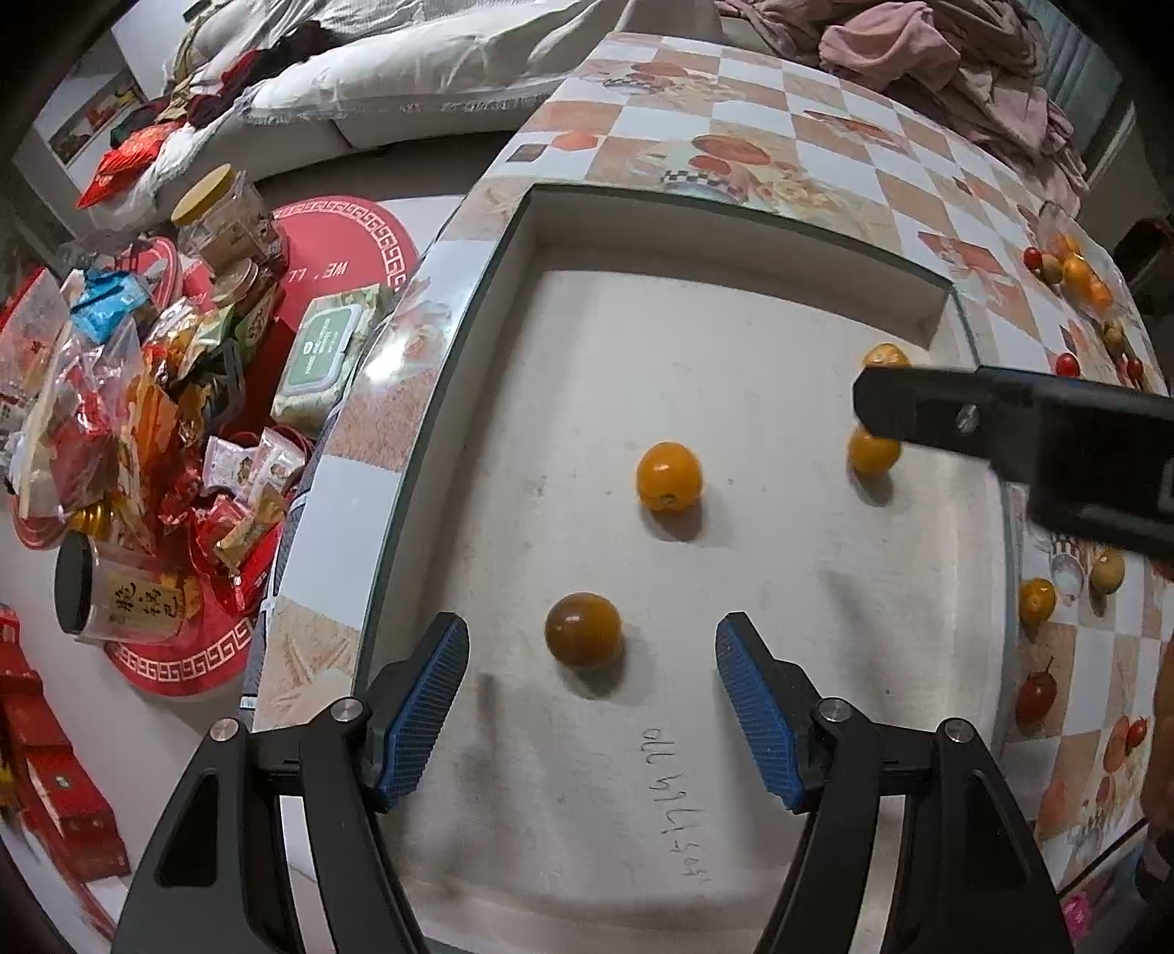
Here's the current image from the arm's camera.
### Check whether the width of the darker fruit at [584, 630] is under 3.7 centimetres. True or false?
True.

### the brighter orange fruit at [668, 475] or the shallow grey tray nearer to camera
The brighter orange fruit.

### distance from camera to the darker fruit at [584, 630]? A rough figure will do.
12 centimetres.

